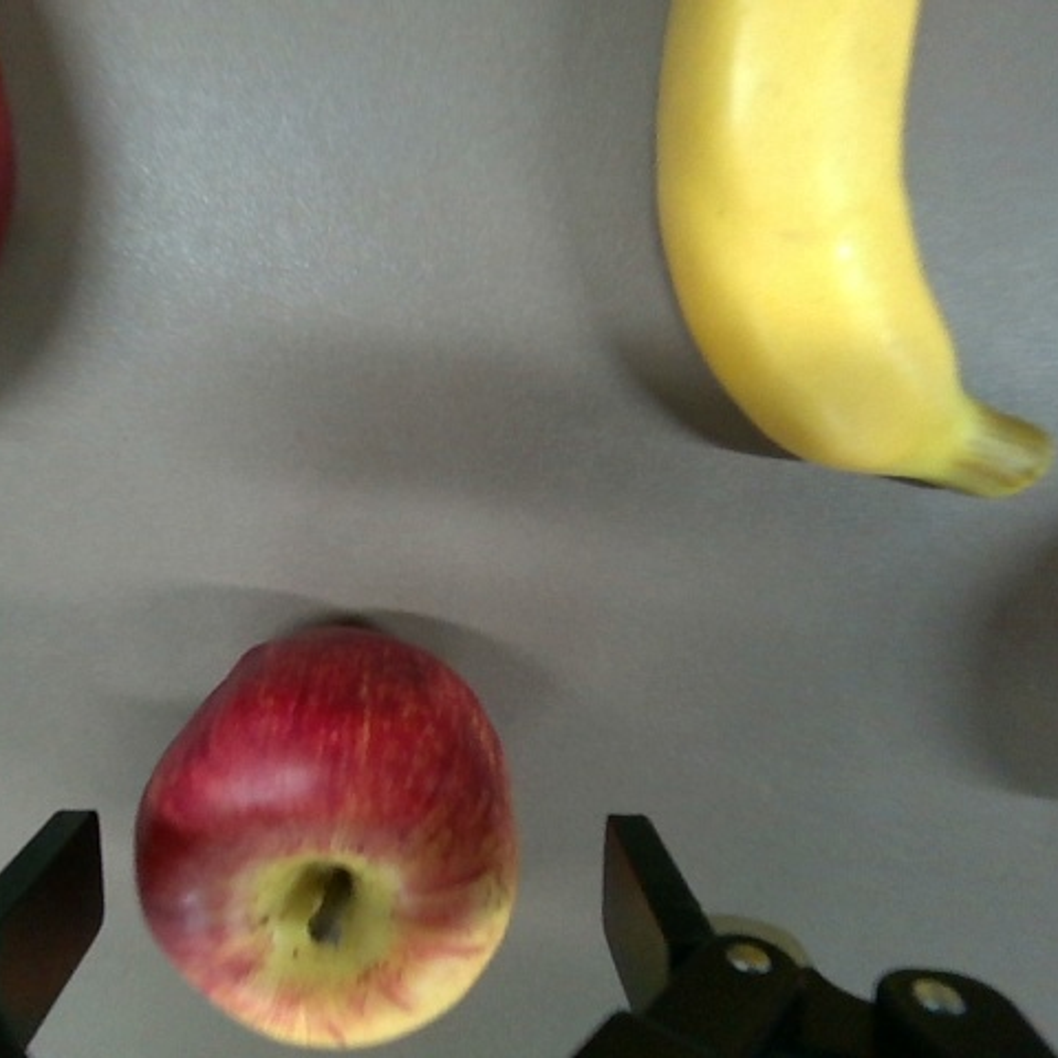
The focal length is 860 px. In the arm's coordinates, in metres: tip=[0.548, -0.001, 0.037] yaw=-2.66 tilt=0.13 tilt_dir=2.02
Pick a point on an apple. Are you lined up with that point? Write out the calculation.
Apple: pixel (329, 862)
Going straight down, the gripper lands at: (352, 861)
Error right in the picture ≈ -0.002 m
Error up in the picture ≈ 0.010 m
Picture right, in the arm's axes = (cos(yaw), sin(yaw)) = (cos(-2.66), sin(-2.66)) = (-0.886, -0.463)
Picture up, in the arm's axes = (-sin(yaw), cos(yaw)) = (0.463, -0.886)
Move = error right × picture right + error up × picture up = -0.002 × (-0.886, -0.463) + 0.010 × (0.463, -0.886) = (0.006, -0.008) m
New position = tip + move = (0.548, -0.001) + (0.006, -0.008) = (0.554, -0.009) m
Distance to move = √(0.006² + (-0.008)²) = 0.010 m
Lined up (within 0.02 m)? 0.010 < 0.02, so yes
